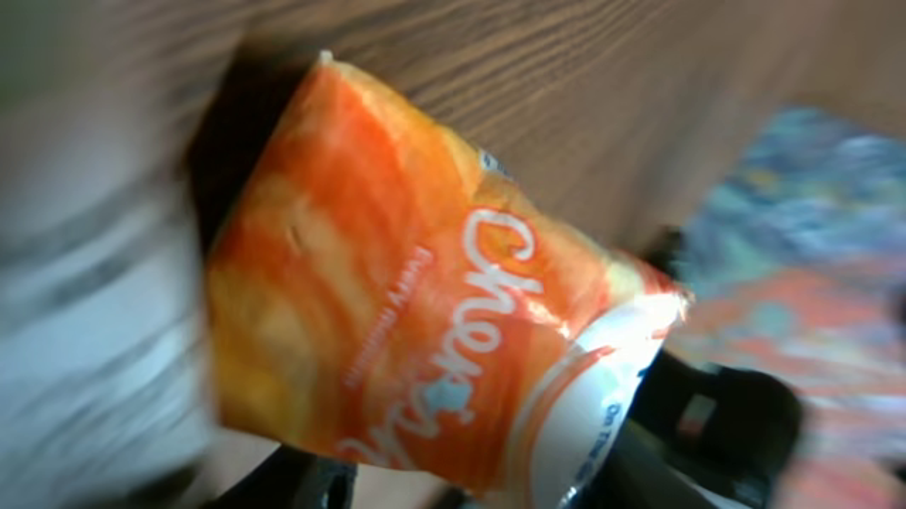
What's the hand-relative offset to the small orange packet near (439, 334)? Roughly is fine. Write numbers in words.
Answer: left by zero centimetres, up by four centimetres, back by two centimetres
